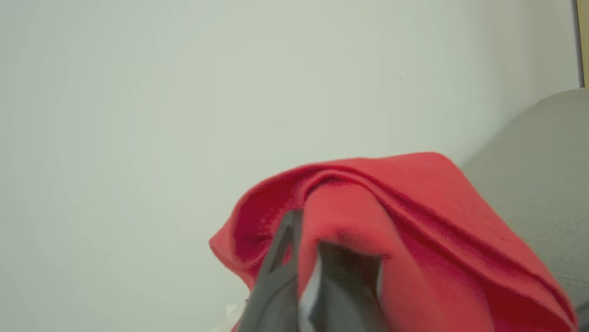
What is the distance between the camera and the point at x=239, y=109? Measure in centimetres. 54.5
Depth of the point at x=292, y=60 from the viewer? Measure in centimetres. 59.7
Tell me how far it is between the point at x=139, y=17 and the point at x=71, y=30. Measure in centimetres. 8.2
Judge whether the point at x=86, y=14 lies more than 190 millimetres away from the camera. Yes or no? Yes.
